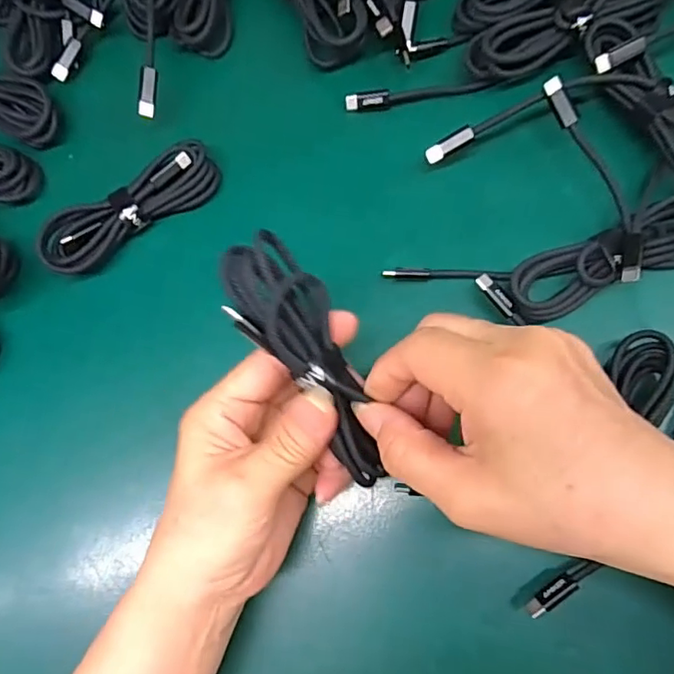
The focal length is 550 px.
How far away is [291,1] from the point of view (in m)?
0.347

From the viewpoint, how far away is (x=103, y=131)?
1.218 feet

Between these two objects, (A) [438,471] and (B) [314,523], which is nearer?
(A) [438,471]

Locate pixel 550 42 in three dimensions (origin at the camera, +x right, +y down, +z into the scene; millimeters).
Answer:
(117, -160, 320)

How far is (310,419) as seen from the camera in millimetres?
212

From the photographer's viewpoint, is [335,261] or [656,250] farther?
[335,261]

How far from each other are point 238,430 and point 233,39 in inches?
10.55

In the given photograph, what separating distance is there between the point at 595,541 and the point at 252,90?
13.12 inches

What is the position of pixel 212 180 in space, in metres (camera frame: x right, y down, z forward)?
(-0.074, -0.092, 0.336)

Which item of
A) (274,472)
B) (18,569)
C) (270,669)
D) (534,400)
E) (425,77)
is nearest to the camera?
(534,400)

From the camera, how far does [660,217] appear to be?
0.948 feet

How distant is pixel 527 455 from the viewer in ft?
0.561

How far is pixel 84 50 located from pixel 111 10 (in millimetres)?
30

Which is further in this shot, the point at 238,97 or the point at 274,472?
the point at 238,97

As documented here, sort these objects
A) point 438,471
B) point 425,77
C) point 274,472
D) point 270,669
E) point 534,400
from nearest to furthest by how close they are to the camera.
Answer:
point 534,400 → point 438,471 → point 274,472 → point 270,669 → point 425,77

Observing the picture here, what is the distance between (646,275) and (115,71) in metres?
0.350

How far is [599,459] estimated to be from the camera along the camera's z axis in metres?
0.171

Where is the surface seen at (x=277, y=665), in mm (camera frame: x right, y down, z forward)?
(-32, 177, 279)

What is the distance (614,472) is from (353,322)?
0.388ft

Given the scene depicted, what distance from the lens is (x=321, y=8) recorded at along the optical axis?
340mm

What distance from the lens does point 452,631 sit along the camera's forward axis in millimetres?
273

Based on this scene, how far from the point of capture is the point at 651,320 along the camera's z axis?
0.304 m

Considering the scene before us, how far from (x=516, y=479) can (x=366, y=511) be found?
0.434 feet
